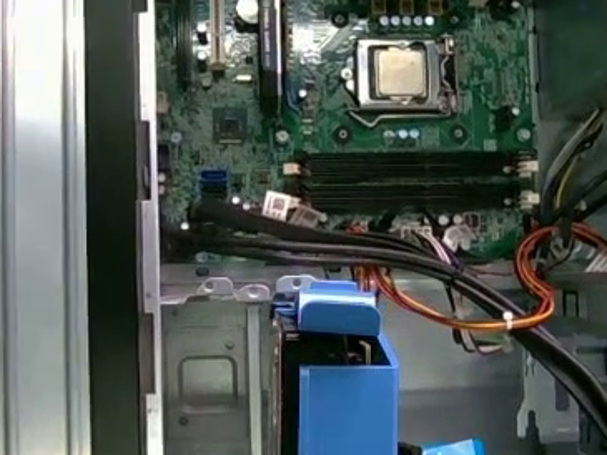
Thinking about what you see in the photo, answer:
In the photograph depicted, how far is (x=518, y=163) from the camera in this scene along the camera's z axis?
0.42m

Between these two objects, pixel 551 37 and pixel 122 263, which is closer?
pixel 122 263

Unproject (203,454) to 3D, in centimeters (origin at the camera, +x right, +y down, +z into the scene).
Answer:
(-6.3, 14.4, 40.9)

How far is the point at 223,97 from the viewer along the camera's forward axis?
0.42 m

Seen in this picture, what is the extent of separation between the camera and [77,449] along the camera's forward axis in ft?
1.33

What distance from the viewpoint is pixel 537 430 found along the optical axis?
37.5 cm

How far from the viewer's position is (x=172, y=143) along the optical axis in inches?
16.17

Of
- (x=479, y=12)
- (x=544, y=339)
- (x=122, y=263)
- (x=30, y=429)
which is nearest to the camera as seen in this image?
(x=122, y=263)

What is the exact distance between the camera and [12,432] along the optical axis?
0.41 meters

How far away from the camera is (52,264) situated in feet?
1.36

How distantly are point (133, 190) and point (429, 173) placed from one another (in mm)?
221

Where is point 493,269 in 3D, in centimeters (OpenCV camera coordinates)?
(11.9, 2.7, 41.7)

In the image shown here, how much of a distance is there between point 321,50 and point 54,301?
0.768 ft

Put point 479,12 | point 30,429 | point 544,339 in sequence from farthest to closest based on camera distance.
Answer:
point 479,12 > point 30,429 > point 544,339

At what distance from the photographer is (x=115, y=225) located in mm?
251

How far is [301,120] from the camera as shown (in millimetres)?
420

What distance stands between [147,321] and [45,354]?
0.19 m

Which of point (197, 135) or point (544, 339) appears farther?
point (197, 135)

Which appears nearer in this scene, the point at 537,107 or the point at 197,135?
the point at 197,135

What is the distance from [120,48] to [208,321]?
20.4cm

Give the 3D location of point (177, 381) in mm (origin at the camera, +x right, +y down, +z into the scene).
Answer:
(-80, 98, 412)

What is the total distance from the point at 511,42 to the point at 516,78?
0.080 feet

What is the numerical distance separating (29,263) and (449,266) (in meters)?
0.26
